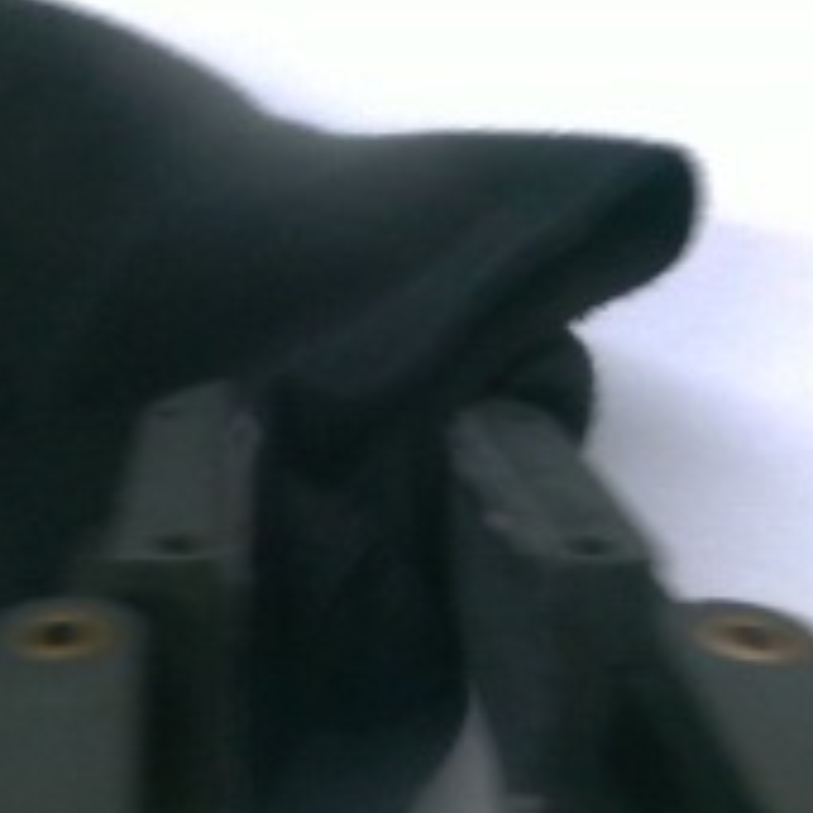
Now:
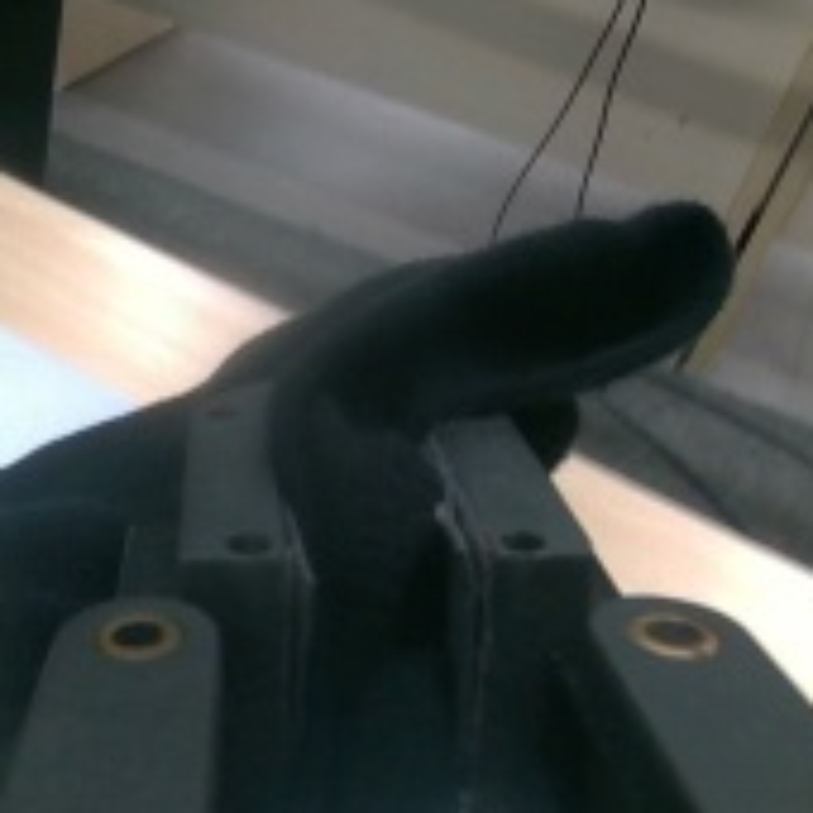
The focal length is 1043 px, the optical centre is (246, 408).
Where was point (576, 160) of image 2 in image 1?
out of view
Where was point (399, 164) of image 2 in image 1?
out of view
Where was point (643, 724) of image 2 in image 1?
on the gripper
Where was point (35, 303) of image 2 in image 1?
out of view
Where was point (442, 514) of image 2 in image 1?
on the gripper
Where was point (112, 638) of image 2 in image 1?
on the gripper
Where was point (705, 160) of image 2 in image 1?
out of view
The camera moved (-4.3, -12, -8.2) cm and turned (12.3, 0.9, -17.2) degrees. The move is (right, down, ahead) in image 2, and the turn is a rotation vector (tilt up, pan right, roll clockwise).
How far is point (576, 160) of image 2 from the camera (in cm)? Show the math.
In image 1: out of view, so can't triangulate
Depth by eye ≈ 138.3 cm
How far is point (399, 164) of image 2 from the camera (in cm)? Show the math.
In image 1: out of view, so can't triangulate
Depth by eye ≈ 178.3 cm
